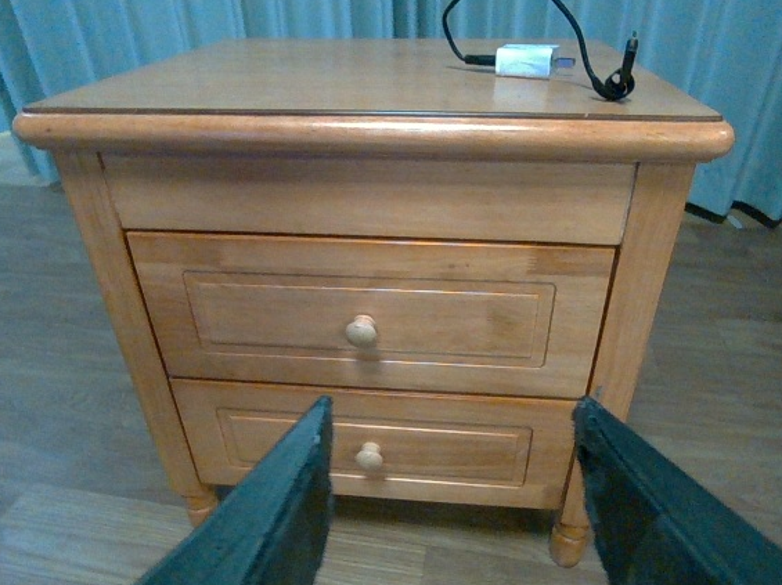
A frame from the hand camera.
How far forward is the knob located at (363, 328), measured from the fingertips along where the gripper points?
27.4 cm
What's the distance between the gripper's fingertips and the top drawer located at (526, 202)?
29.4 cm
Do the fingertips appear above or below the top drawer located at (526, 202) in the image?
below
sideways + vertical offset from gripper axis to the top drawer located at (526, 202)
7.7 cm to the right and 6.8 cm down
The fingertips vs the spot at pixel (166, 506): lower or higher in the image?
higher
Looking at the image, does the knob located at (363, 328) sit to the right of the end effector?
no
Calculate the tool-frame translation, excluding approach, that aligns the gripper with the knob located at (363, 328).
3.7 cm to the left and 17.0 cm down
